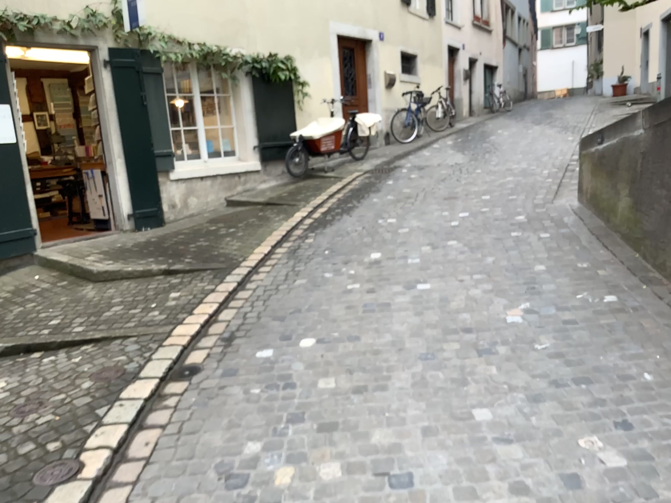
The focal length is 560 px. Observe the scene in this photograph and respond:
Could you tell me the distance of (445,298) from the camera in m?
3.94

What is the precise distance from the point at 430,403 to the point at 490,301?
4.22 feet

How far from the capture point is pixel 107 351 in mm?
3707

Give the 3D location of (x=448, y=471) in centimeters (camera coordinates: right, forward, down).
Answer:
(47, 223, 87)

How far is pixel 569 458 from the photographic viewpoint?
7.29 ft

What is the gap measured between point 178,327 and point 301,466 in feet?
6.21

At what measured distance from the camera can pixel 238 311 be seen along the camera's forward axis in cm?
425

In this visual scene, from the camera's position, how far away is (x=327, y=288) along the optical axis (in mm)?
4477

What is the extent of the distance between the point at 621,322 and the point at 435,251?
1.89 meters

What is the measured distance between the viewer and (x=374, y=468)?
2289 mm

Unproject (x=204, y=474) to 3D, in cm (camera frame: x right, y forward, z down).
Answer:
(-53, 238, 94)

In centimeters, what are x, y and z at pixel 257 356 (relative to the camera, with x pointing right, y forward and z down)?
(-45, 347, 64)

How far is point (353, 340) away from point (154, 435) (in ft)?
4.30

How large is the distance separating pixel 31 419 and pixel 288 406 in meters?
1.34

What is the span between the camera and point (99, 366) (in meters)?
3.46

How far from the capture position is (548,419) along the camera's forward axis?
248cm

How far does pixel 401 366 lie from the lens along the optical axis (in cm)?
311

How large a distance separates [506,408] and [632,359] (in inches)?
31.5
